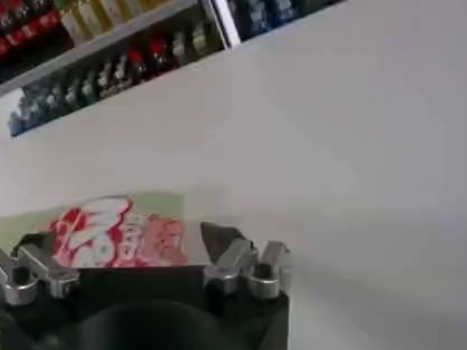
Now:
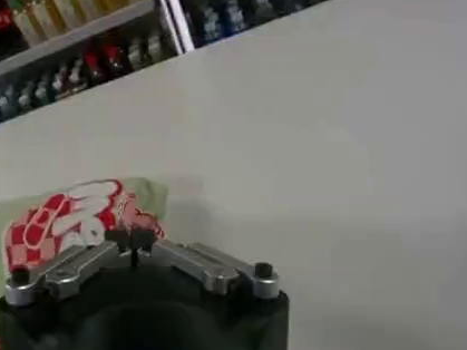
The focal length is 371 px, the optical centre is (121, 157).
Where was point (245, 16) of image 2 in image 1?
[294, 2]
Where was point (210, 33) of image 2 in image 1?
[256, 23]
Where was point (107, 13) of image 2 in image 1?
[151, 9]
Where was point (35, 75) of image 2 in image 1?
[80, 72]
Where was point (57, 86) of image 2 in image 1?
[102, 82]
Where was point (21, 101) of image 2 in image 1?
[68, 99]
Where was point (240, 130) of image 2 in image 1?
[299, 116]
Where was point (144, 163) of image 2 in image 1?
[203, 150]
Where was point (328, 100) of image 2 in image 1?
[393, 82]
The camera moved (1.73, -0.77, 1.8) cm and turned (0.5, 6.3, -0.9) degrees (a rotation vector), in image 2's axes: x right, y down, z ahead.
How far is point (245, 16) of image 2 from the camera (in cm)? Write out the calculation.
Same point in image 1: (294, 2)
Lens distortion: small
With the camera's turn undone = (294, 2) rotated by (-0.5, -6.3, 0.9) degrees = (248, 15)
Parallax in x = 248 - 245 = 3 px, too small to triangulate
Depth by eye ≈ 115.4 cm
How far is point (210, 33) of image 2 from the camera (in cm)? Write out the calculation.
Same point in image 1: (256, 23)
Lens distortion: small
With the camera's turn undone = (256, 23) rotated by (-0.5, -6.3, 0.9) degrees = (213, 33)
Parallax in x = 213 - 210 = 3 px, too small to triangulate
Depth by eye ≈ 113.8 cm
